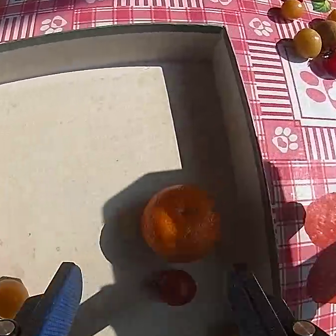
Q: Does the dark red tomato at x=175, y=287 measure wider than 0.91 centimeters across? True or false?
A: True.
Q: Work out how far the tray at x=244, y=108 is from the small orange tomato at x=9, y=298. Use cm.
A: Approx. 16.2 centimeters.
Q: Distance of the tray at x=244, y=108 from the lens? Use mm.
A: Approx. 156 millimeters.
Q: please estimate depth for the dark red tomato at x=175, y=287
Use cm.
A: Approx. 15.3 centimeters.
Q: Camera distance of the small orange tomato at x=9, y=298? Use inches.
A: Approx. 5.6 inches.
